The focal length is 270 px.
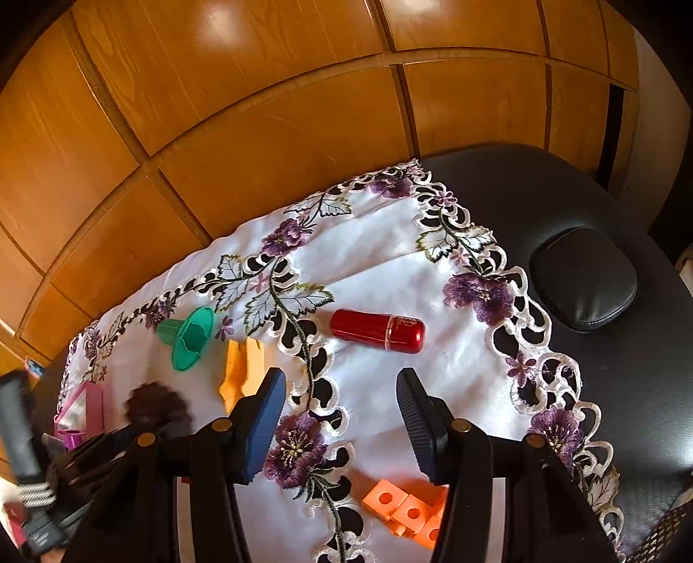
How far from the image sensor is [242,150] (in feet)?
1.04

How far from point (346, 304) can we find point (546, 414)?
0.615 ft

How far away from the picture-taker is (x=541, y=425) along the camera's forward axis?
0.424 feet

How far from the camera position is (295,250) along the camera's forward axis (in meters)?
0.29

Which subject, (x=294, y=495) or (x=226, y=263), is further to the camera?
(x=226, y=263)

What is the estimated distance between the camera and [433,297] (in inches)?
8.40

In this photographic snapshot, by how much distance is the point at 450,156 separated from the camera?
33.1cm

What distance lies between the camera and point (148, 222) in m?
0.34

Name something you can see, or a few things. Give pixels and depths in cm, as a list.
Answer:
- embroidered white tablecloth (390, 277): 23.5 cm

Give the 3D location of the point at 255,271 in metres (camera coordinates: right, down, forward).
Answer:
(-0.098, -0.036, 0.293)

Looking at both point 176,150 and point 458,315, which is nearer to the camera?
point 458,315

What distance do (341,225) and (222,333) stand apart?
6.81 inches

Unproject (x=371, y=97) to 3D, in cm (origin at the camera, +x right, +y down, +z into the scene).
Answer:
(4.5, -30.0, 30.3)

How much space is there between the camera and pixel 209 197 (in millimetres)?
356

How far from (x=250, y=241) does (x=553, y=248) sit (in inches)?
14.03

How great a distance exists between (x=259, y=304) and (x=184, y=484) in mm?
198

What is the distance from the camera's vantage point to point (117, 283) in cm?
39.6

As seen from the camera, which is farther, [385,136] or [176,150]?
[385,136]
